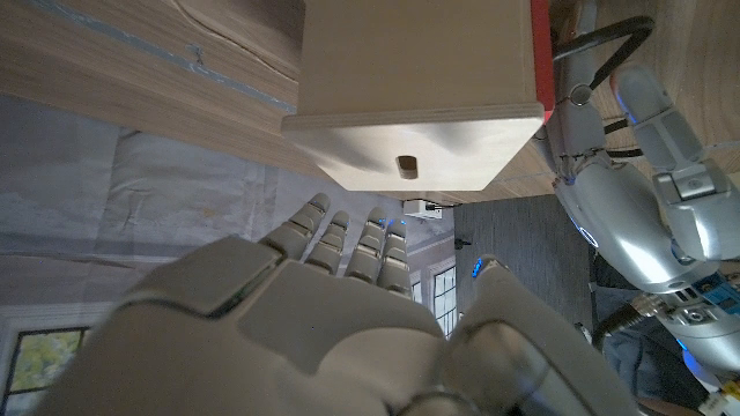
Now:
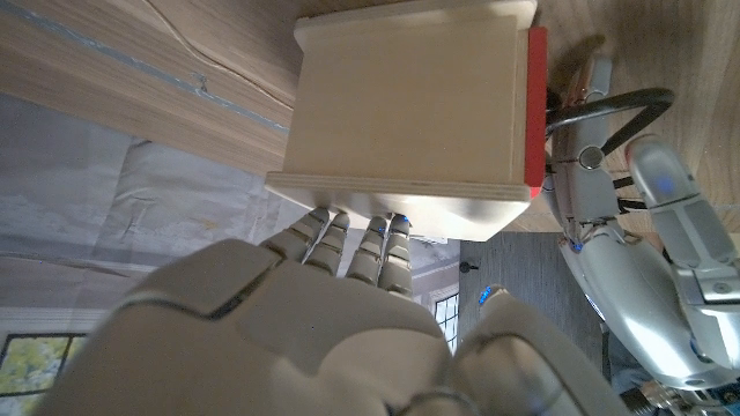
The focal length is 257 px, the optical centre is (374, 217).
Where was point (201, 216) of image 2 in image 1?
[199, 204]
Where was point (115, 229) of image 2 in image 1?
[114, 221]
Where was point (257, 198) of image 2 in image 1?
[253, 184]
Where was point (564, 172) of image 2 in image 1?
[557, 114]
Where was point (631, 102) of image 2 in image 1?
[617, 31]
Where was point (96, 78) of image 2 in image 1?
[84, 59]
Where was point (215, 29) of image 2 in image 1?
out of view
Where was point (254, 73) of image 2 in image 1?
[251, 40]
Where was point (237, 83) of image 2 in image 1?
[233, 54]
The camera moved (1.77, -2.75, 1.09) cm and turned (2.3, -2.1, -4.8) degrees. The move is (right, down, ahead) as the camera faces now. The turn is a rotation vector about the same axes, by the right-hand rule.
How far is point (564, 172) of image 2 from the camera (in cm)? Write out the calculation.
In image 1: (557, 114)
Lens distortion: small, but non-square pixels can throw off triangulation
Depth: about 19.3 cm
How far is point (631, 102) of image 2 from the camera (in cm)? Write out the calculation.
In image 1: (617, 31)
Lens distortion: small, but non-square pixels can throw off triangulation
Depth: about 13.8 cm
